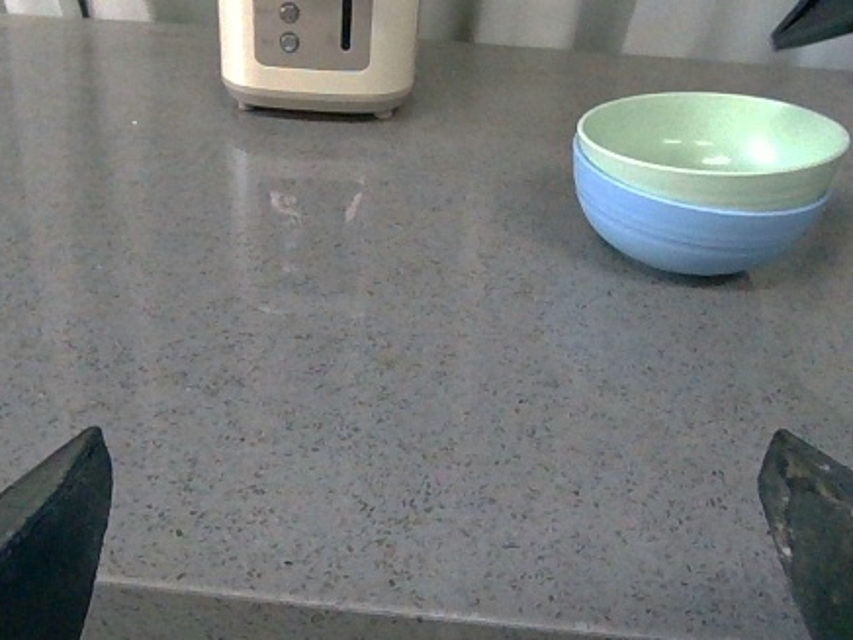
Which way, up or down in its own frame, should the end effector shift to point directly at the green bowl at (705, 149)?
down
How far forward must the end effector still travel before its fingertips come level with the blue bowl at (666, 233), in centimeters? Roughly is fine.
28
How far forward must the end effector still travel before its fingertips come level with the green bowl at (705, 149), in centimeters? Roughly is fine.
37
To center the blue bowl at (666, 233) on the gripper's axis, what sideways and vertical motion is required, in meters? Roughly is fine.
right by 0.15 / down by 0.10
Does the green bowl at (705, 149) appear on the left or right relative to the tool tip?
right
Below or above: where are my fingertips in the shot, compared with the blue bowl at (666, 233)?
below
